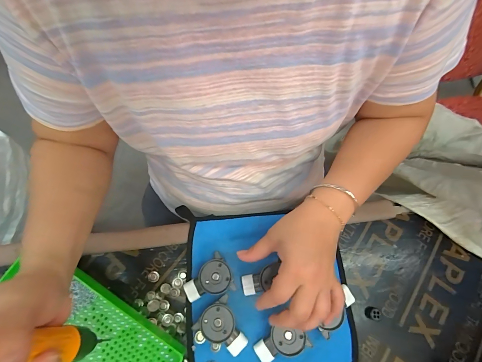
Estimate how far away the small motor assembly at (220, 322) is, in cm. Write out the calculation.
Opposite edges: (211, 305), (234, 356)
True size ≈ 7.3 cm
Size in pixels = √((234 - 211)² + (356 - 305)²) = 56 px
Focal length ≈ 250 px
Depth = focal length · true size / size in pixels = 250 · 7.3 / 56 = 32.6 cm
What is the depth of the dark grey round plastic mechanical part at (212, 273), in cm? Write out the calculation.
Opposite edges: (183, 286), (230, 270)
True size ≈ 6.8 cm
Size in pixels = √((230 - 183)² + (286 - 270)²) = 50 px
Depth = focal length · true size / size in pixels = 250 · 6.8 / 50 = 34.0 cm
